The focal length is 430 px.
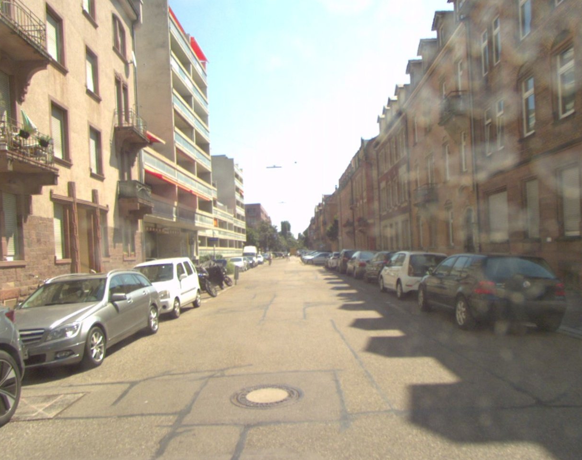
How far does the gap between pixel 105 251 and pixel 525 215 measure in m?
17.3

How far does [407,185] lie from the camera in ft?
106

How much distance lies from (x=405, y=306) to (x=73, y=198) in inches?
493

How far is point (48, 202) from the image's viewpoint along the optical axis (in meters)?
14.7

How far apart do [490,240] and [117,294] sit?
15.9 metres

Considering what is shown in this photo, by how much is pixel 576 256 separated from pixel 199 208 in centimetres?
3437

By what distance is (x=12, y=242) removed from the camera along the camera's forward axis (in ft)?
42.4

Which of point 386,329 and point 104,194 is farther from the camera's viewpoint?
point 104,194

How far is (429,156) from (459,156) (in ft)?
17.8

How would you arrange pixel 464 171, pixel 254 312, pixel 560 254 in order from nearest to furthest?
pixel 254 312 → pixel 560 254 → pixel 464 171

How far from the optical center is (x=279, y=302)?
13.9 metres

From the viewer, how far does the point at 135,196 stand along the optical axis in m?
21.3

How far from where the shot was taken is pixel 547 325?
709 centimetres

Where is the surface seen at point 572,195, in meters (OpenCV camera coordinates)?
(8.34, -0.98, 13.06)

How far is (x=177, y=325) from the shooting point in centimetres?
1087

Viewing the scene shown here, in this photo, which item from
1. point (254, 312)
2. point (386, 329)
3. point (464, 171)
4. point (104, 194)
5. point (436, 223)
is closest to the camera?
point (386, 329)

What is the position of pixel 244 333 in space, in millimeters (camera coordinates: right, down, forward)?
(-979, 2172, 8910)

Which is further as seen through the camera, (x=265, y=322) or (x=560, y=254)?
(x=560, y=254)

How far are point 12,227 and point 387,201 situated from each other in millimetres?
31822

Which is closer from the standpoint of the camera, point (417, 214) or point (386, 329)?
point (386, 329)

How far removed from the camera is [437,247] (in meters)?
25.5

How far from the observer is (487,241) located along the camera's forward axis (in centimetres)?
1870

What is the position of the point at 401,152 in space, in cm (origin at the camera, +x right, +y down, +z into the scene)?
(862, -595, 3456)
